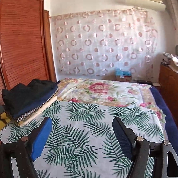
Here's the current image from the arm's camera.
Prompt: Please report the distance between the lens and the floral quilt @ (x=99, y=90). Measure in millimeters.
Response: Roughly 1257 millimeters from the viewpoint.

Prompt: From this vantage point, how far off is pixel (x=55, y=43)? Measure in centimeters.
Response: Somewhere near 207.0 centimeters.

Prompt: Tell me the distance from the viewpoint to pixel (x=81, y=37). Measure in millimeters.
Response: About 1920 millimeters from the camera.

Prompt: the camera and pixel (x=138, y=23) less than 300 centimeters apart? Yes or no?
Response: Yes.

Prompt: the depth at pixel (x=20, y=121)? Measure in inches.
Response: Pixel (x=20, y=121) sits about 13.8 inches away.

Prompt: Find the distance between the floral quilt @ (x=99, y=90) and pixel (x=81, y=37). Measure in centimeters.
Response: Approximately 130.6 centimeters.

